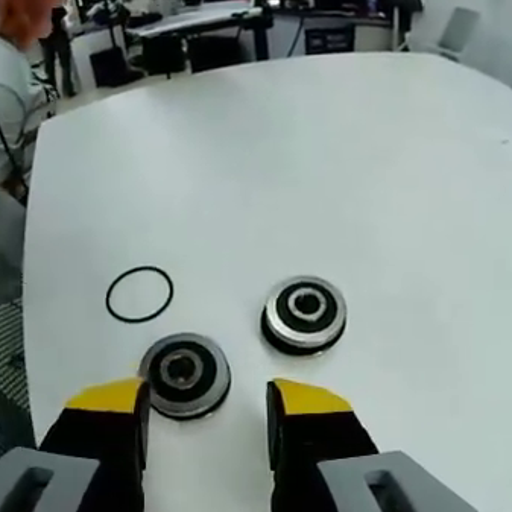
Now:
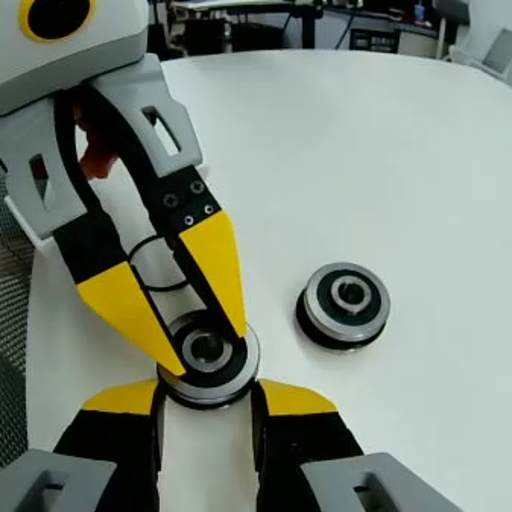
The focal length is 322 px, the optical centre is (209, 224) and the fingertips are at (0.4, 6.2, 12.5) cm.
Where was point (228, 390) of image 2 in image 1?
[205, 401]
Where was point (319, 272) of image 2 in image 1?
[277, 288]
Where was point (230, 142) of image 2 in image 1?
[188, 170]
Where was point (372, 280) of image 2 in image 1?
[328, 288]
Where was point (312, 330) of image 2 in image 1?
[276, 341]
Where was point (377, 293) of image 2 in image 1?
[333, 301]
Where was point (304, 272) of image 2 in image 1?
[264, 288]
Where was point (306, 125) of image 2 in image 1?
[261, 142]
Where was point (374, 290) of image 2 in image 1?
[329, 298]
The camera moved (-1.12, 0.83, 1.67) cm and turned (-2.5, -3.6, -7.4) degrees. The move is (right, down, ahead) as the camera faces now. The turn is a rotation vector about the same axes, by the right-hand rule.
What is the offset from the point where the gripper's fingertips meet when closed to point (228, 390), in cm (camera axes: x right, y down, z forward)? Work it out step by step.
Match in image 1: (205, 401)
Lens distortion: too large to triangulate
Depth ≈ 10.8 cm
Right of the camera ≈ 0.7 cm
Down from the camera ≈ 6.2 cm
Offset = (right, down, depth) - fingertips = (0.7, 6.2, 10.8) - (0.4, 6.2, 12.5) = (0.3, 0.0, -1.7) cm
Between the fingers? yes
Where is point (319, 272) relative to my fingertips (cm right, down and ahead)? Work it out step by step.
Match in image 1: (277, 288)
Lens distortion: too large to triangulate
Depth ≈ 14.4 cm
Right of the camera ≈ 5.2 cm
Down from the camera ≈ 2.3 cm
Offset = (right, down, depth) - fingertips = (5.2, 2.3, 14.4) - (0.4, 6.2, 12.5) = (4.8, -3.9, 1.9) cm
Between the fingers? no
